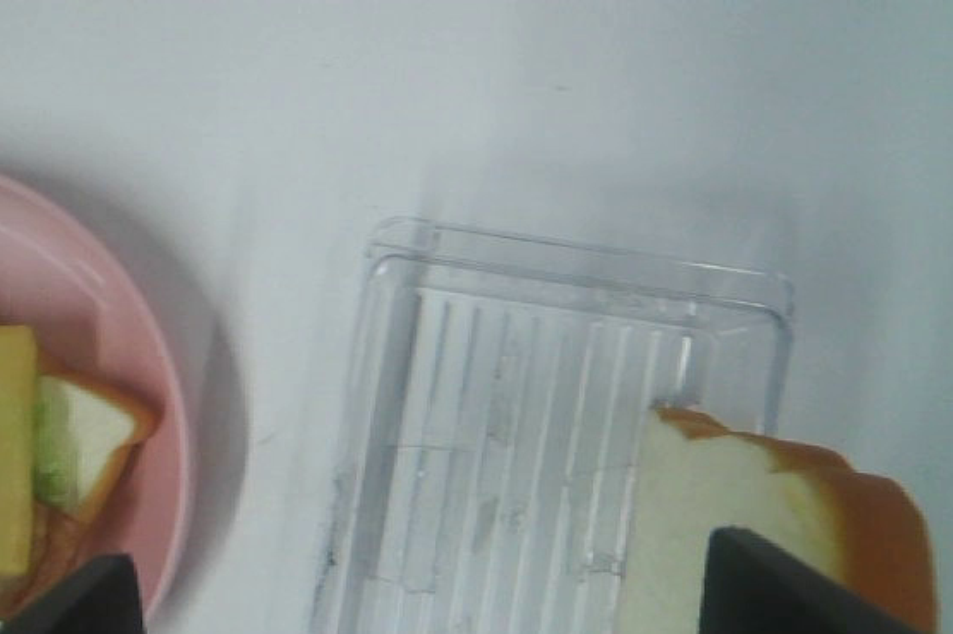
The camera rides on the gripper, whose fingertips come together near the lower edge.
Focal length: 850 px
Query: sideways offset the bread slice at (679, 580) vs gripper
(in millimetres) No need to be exact. Number only. Positive means right.
Result: 84
Query: how far is the bread slice at (679, 580) in front of gripper along the direction its pointing
(in millimetres) No need to be exact. Number only.
Result: 118
